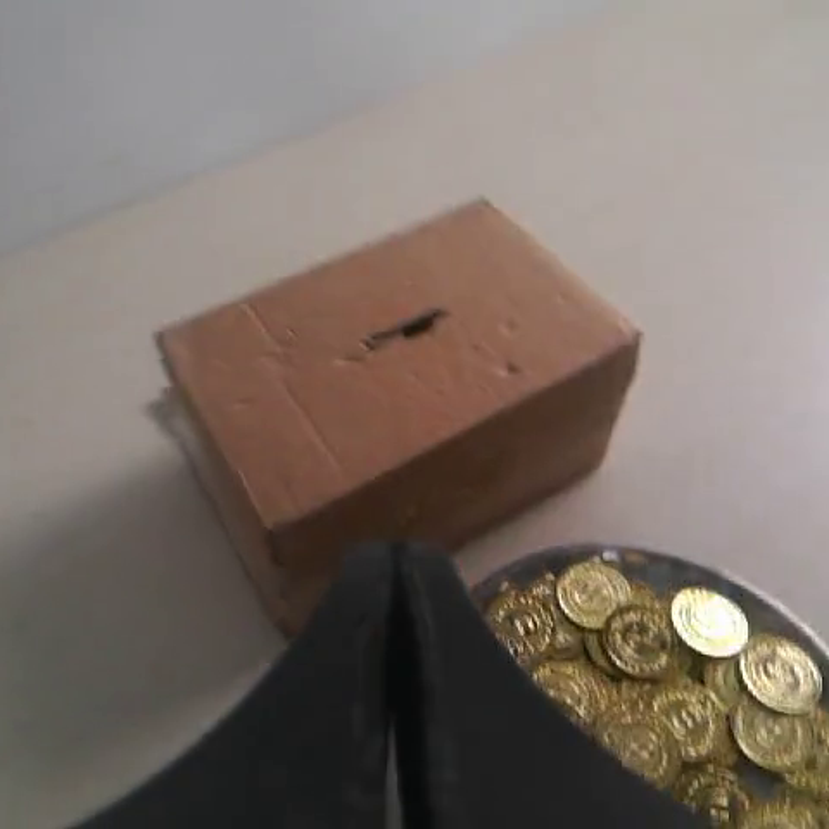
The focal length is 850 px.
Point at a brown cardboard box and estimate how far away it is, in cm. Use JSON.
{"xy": [410, 389], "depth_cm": 37.9}
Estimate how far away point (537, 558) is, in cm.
41.9
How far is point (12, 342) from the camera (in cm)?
56.4
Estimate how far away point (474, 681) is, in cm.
8.1
